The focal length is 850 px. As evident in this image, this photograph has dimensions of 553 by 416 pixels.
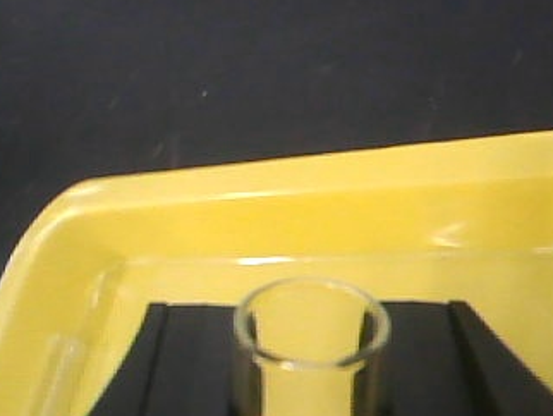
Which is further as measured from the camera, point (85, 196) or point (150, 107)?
point (150, 107)

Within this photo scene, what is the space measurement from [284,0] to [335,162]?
14.3 centimetres

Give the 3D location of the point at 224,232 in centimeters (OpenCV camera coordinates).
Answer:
(-1.9, 0.9, 31.4)

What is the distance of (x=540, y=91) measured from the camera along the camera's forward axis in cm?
27.4

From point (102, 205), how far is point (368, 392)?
254 mm

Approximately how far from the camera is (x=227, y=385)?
0.350ft

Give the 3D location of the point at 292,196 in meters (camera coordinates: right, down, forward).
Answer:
(0.005, -0.003, 0.275)

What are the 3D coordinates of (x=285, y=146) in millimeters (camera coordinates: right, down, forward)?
(4, -24, 337)

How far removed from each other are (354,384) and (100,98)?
1.205 ft

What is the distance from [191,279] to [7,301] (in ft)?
0.240

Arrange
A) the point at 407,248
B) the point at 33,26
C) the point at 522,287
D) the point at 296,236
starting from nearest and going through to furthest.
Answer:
the point at 522,287 → the point at 407,248 → the point at 296,236 → the point at 33,26

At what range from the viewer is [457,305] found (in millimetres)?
114

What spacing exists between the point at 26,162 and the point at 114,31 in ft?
0.282

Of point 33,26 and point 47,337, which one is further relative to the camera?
point 33,26

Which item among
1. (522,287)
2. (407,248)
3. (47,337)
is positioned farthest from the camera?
(47,337)

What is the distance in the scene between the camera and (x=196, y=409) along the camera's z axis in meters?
0.102

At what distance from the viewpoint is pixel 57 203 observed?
35.4cm

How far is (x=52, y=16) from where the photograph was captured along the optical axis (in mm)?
526

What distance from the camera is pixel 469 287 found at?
255mm

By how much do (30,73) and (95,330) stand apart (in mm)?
219

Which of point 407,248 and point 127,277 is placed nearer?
point 407,248

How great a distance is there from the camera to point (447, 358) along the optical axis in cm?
10.8

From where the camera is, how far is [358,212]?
0.265 meters
